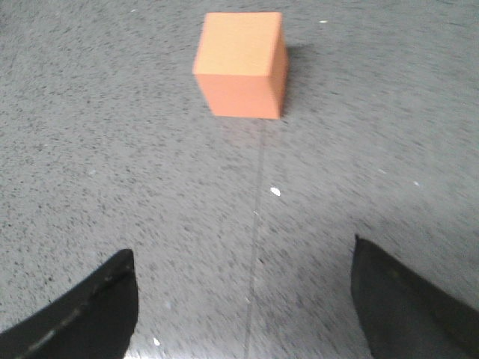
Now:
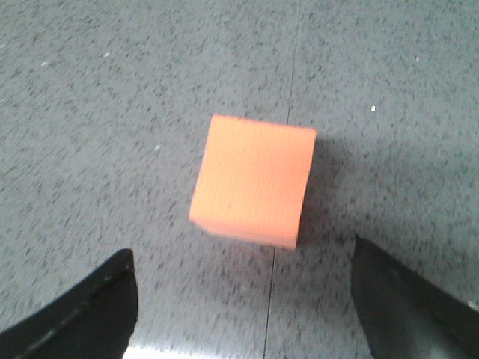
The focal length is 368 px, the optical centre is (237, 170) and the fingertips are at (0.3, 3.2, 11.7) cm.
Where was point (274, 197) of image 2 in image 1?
[253, 54]
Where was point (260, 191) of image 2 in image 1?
[244, 52]
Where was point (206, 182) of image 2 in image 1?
[206, 51]
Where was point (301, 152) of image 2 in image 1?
[270, 27]
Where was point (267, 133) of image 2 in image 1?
[245, 18]
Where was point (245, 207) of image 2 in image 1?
[234, 63]
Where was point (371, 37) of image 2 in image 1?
out of view
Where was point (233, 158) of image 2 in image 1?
[223, 34]
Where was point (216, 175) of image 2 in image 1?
[212, 46]
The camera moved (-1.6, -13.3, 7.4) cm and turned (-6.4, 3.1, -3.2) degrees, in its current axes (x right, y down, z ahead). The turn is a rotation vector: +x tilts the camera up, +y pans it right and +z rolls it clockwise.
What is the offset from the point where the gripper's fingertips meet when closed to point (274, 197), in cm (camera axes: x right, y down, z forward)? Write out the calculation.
Same point in image 1: (253, 54)
Lens distortion: small
Without the rotation = (253, 54) rotated by (6.4, -3.1, 3.2) degrees = (241, 8)
Shift in y = 8 - 197 = -189 px
Pixels from centre = 8 - 170 = -162 px
Depth = (focal length * move down - pixels from centre * move ahead) / shift = (368 * (-13.3) - (-162) * 7.4) / (-189) = (-4894.4 - (-1198.8)) / (-189) = -3695.6 / (-189) = 19.6 cm
Right of the camera = (x - centre x) * depth / focal length = (274 - 237) * 19.6 / 368 = 2.0 cm
Down from the camera = (y - centre y) * depth / focal length = (197 - 170) * 19.6 / 368 = 1.4 cm
Offset = (right, down, depth) - fingertips = (2.0, 1.4, 19.6) - (0.3, 3.2, 11.7) = (1.7, -1.8, 7.9) cm
Is that point where the fingertips would close? no
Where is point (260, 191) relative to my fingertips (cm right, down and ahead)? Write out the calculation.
Same point in image 1: (244, 52)
Lens distortion: small
Without the rotation = (244, 52) rotated by (6.4, -3.1, 3.2) degrees = (232, 5)
Shift in y = 5 - 191 = -186 px
Pixels from centre = 5 - 170 = -165 px
Depth = (focal length * move down - pixels from centre * move ahead) / shift = (368 * (-13.3) - (-165) * 7.4) / (-186) = (-4894.4 - (-1221)) / (-186) = -3673.4 / (-186) = 19.7 cm
Right of the camera = (x - centre x) * depth / focal length = (260 - 237) * 19.7 / 368 = 1.2 cm
Down from the camera = (y - centre y) * depth / focal length = (191 - 170) * 19.7 / 368 = 1.1 cm
Offset = (right, down, depth) - fingertips = (1.2, 1.1, 19.7) - (0.3, 3.2, 11.7) = (0.9, -2.1, 8.0) cm
Is that point where the fingertips would close? no
